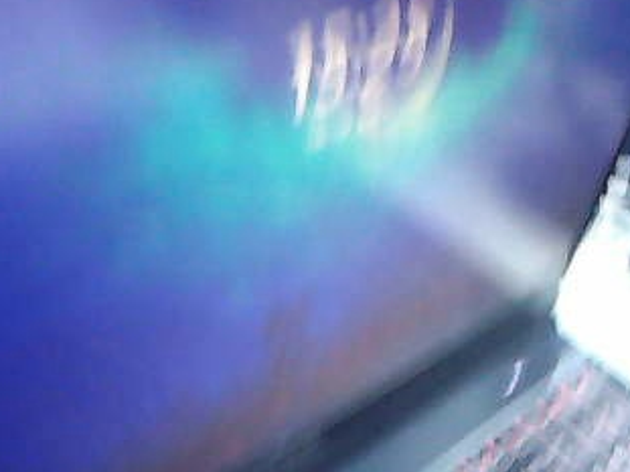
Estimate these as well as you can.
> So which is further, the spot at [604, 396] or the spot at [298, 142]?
spot at [604, 396]
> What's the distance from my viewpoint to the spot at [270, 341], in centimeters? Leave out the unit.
27.1
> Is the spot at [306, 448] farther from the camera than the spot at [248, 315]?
Yes
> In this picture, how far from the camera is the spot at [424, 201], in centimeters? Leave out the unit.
28.9
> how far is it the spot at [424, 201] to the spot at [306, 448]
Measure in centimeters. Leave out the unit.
10.9
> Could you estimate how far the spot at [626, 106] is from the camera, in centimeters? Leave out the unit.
36.3
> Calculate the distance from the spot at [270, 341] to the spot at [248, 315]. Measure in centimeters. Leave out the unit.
2.1
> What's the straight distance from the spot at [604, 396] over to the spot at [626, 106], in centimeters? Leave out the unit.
12.7
